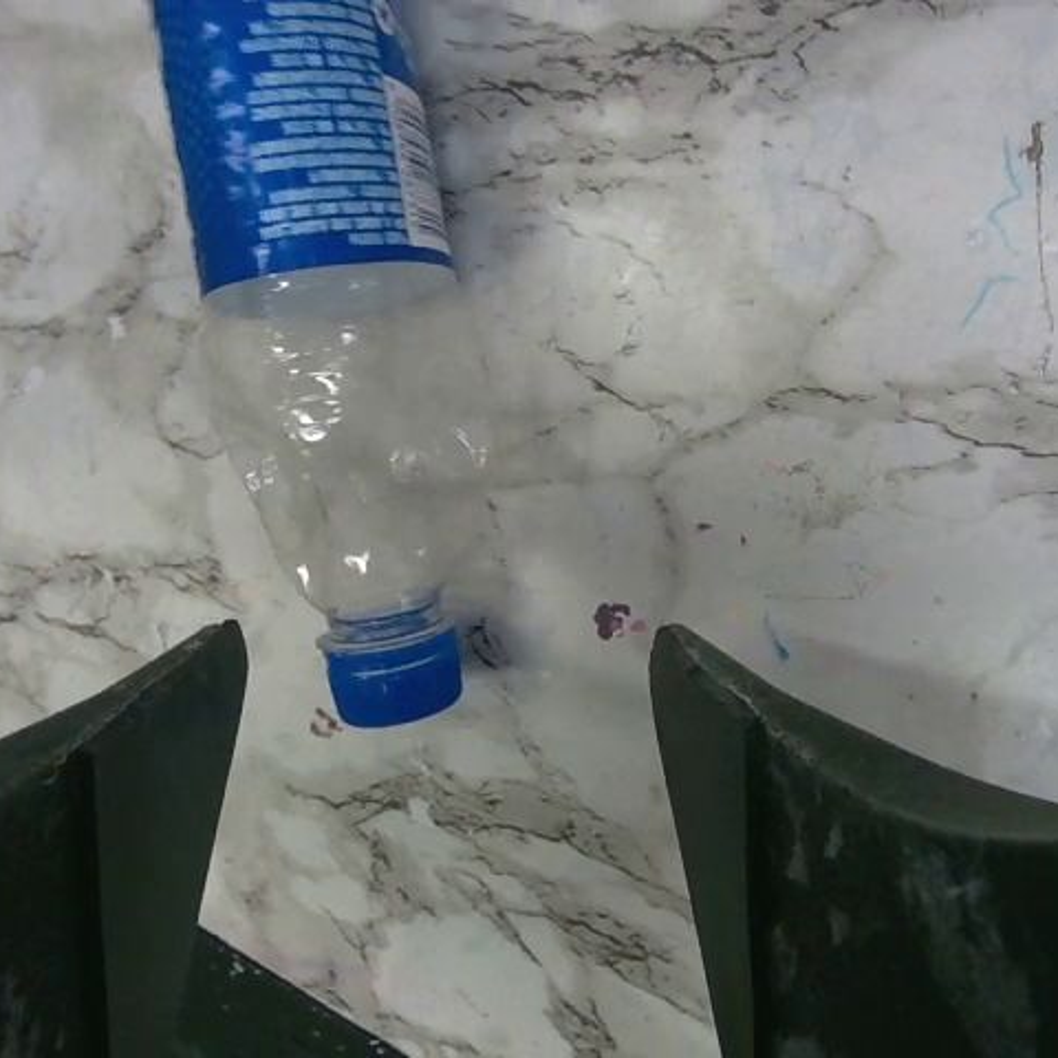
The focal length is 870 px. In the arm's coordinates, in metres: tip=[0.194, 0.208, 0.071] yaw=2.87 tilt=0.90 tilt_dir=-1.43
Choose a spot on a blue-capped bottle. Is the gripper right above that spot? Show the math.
Blue-capped bottle: pixel (347, 386)
Spot straight below the gripper: (571, 601)
Offset right in the image ≈ -0.028 m
Offset up in the image ≈ 0.047 m
Image right, in the arm's axes = (cos(yaw), sin(yaw)) = (cos(2.87), sin(2.87)) = (-0.963, 0.268)
Image up, in the arm's axes = (-sin(yaw), cos(yaw)) = (-0.268, -0.963)
Move = offset right × image right + offset up × image up = -0.028 × (-0.963, 0.268) + 0.047 × (-0.268, -0.963) = (0.014, -0.053) m
Goal = tip + move = (0.194, 0.208) + (0.014, -0.053) = (0.208, 0.155) m
Length of the move = √(0.014² + (-0.053)²) = 0.055 m
Lined up (within 0.02 m)? 0.055 ≥ 0.02, so no
